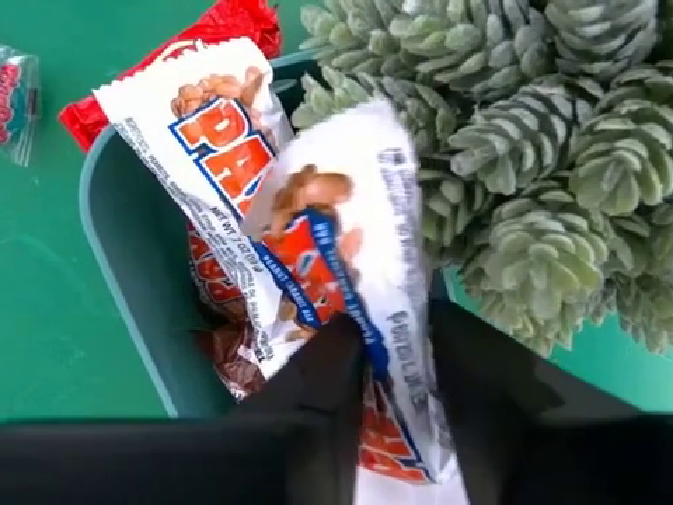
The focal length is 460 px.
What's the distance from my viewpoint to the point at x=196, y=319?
0.167 m.

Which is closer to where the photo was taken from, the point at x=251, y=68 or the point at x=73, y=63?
The point at x=251, y=68.

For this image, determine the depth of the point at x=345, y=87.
0.092 m.

